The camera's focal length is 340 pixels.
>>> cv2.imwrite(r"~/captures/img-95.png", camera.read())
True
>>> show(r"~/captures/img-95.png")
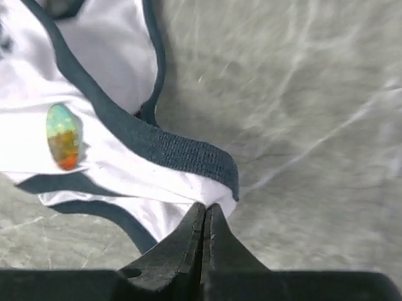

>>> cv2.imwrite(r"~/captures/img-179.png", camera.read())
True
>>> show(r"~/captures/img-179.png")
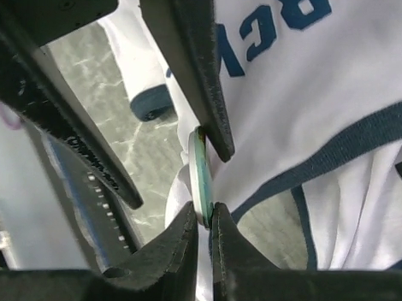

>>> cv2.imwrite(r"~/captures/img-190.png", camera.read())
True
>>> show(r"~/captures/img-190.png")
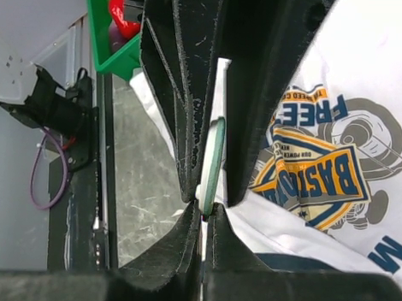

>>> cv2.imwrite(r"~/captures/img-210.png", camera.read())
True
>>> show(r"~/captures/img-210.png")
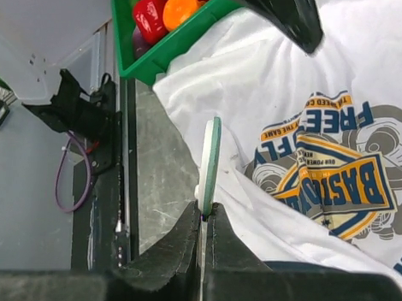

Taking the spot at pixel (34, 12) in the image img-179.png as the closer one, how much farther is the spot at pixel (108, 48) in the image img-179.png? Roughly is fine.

The range offset of the spot at pixel (108, 48) in the image img-179.png beyond the spot at pixel (34, 12) in the image img-179.png is 20 cm.

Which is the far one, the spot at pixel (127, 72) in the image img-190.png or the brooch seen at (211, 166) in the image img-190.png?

Between the brooch seen at (211, 166) in the image img-190.png and the spot at pixel (127, 72) in the image img-190.png, the one that lies farther from the camera is the spot at pixel (127, 72) in the image img-190.png.

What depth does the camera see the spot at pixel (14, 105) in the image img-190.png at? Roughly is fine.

By my estimate, the spot at pixel (14, 105) in the image img-190.png is 52 cm from the camera.

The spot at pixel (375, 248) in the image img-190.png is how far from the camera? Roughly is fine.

Along the camera's viewing axis, the spot at pixel (375, 248) in the image img-190.png is 30 cm out.

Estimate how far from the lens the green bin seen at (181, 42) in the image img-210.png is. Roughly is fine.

The camera sees the green bin seen at (181, 42) in the image img-210.png at a depth of 55 cm.

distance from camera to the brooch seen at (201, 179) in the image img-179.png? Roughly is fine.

From where the picture was taken, the brooch seen at (201, 179) in the image img-179.png is about 12 cm away.

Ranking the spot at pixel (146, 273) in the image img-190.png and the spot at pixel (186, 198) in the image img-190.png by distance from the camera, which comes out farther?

Comparing the spot at pixel (186, 198) in the image img-190.png and the spot at pixel (146, 273) in the image img-190.png, the more distant object is the spot at pixel (186, 198) in the image img-190.png.

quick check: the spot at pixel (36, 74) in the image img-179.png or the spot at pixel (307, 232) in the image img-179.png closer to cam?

Looking at the spot at pixel (36, 74) in the image img-179.png and the spot at pixel (307, 232) in the image img-179.png, what sits nearer the lens is the spot at pixel (36, 74) in the image img-179.png.

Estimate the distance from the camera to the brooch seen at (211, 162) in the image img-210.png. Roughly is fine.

The image puts the brooch seen at (211, 162) in the image img-210.png at a depth of 13 cm.

